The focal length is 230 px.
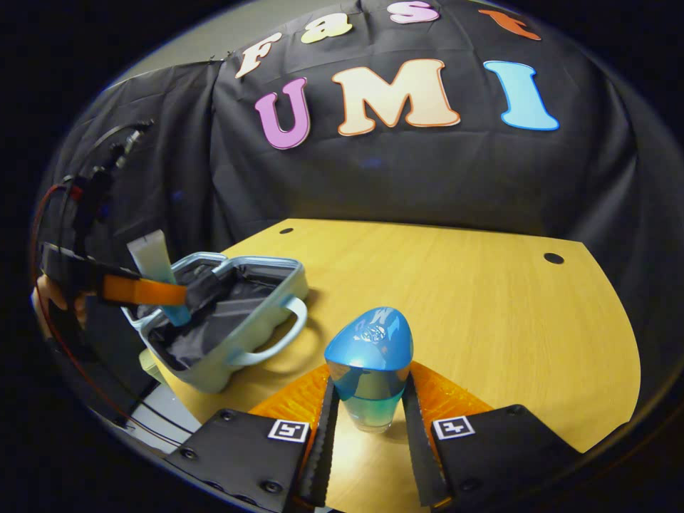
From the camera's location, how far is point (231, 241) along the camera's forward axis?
1.129 meters

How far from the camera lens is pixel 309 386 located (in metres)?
0.105

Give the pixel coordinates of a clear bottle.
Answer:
(370, 374)

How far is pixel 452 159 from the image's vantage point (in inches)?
21.41

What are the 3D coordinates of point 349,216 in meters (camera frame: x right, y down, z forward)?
(0.025, -0.162, 0.802)

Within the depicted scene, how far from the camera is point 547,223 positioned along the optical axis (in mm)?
471

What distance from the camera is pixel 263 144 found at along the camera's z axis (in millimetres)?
802

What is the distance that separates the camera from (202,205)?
0.975 metres

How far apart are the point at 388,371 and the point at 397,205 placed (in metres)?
0.678

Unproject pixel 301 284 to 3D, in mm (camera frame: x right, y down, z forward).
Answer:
(-77, 60, 429)

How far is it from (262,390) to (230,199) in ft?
3.299

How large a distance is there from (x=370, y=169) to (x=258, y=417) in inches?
28.80

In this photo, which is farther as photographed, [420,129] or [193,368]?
[420,129]

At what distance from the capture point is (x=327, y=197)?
802 millimetres

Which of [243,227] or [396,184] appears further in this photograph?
[243,227]

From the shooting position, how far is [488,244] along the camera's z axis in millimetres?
515

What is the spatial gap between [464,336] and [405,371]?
264 millimetres

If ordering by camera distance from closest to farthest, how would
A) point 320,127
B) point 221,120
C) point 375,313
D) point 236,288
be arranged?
point 375,313
point 236,288
point 320,127
point 221,120
